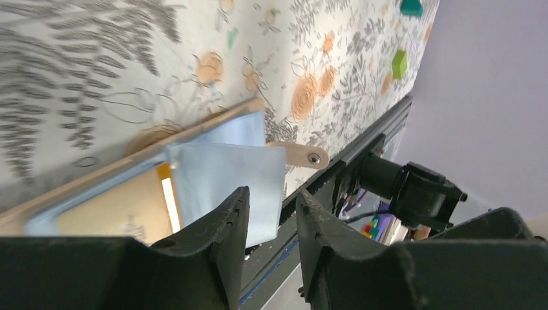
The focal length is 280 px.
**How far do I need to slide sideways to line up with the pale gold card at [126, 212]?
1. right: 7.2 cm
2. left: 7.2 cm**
2

